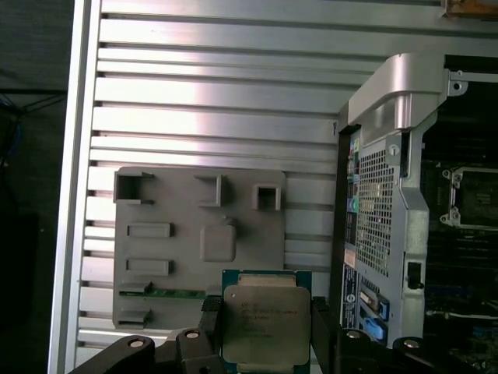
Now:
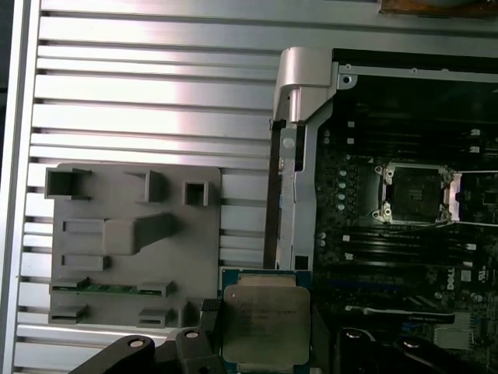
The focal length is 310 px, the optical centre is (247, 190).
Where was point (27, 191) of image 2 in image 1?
[87, 194]
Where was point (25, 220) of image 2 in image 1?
[85, 224]
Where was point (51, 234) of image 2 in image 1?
[113, 239]
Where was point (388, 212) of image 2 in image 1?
[457, 216]
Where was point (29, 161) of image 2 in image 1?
[89, 165]
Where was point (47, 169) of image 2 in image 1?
[116, 173]
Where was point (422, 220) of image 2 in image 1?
[491, 225]
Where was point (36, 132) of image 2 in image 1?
[96, 135]
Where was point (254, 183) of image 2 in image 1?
[317, 187]
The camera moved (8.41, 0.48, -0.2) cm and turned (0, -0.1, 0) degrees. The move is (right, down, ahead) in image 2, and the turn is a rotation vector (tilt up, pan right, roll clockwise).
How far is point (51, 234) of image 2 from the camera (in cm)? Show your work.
Same point in image 1: (113, 239)
Lens distortion: small
With the camera's turn undone = (113, 239) rotated by (0, 0.1, 0) degrees = (114, 239)
Shift in x = 114 - 51 = 63 px
Pixels from centre = 114 - 247 = -133 px
Depth = (focal length * move right - pixels from centre * move ahead) / shift = (310 * 8.41 - (-133) * (-0.2)) / 63 = (2607.1 - 26.6) / 63 = 2580.5 / 63 = 41.0 cm
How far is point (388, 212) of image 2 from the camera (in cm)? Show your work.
Same point in image 1: (457, 216)
Lens distortion: small
With the camera's turn undone = (457, 216) rotated by (0, 0.1, 0) degrees = (458, 216)
Shift in x = 458 - 388 = 70 px
Pixels from centre = 458 - 247 = 211 px
Depth = (focal length * move right - pixels from centre * move ahead) / shift = (310 * 8.41 - 211 * (-0.2)) / 70 = (2607.1 - (-42.2)) / 70 = 2649.3 / 70 = 37.8 cm
